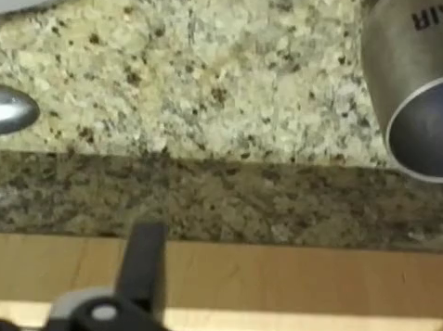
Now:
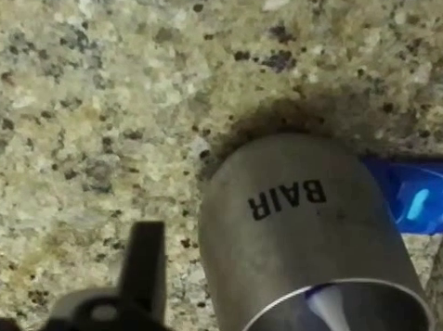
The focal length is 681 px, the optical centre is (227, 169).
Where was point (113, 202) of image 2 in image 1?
[291, 19]
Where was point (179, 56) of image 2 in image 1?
out of view
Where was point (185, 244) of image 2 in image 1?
[341, 61]
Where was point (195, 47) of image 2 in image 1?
out of view
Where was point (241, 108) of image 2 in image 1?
out of view
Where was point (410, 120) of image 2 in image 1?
out of view
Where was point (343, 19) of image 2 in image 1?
out of view
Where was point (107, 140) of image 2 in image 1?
out of view
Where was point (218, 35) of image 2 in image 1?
out of view
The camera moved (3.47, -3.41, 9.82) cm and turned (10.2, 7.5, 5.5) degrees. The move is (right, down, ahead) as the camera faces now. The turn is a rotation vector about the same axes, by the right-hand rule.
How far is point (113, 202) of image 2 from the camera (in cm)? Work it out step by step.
Same point in image 1: (291, 19)
Lens distortion: small
Corrected for the turn = (291, 19) rotated by (-10.2, -7.5, -5.5) degrees = (193, 142)
Disparity in x = 193 - 113 = 80 px
Pixels from centre = 193 - 227 = -34 px
Depth = (focal length * move right - pixels from centre * move ahead) / disparity = (681 * 3.47 - (-34) * 9.82) / 80 = (2363.07 - (-333.88)) / 80 = 2696.95 / 80 = 33.7 cm
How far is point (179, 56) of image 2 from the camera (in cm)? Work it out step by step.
Same point in image 1: out of view, so can't triangulate
Depth: about 29.4 cm
